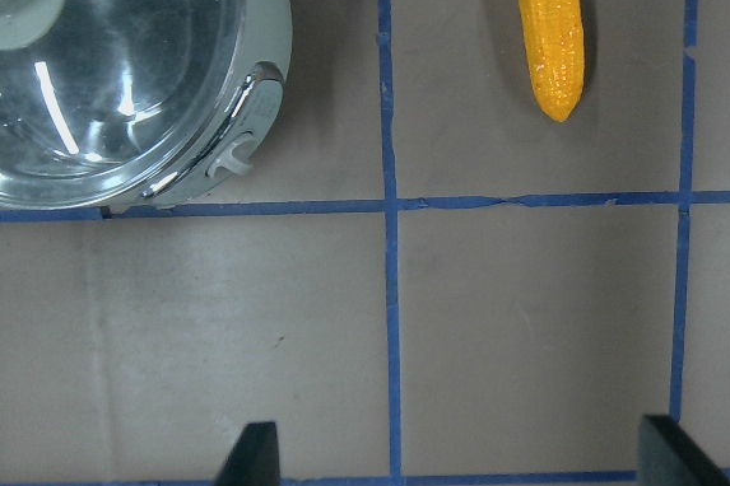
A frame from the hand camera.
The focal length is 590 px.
Check whether the lid lies right of the TCP.
A: Yes
B: No
Answer: B: No
Moving forward 200 millimeters along where it's aimed, does the hand stay short of the lid?
A: No
B: Yes
Answer: B: Yes
up or down in the cam view to aim at the lid
A: down
B: up
Answer: B: up
